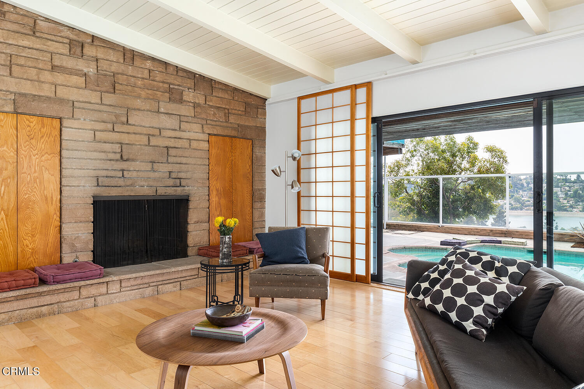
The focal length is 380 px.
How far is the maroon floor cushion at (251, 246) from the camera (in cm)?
507.8
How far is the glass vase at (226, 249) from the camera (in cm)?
356.6
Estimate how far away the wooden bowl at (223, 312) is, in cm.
203.5
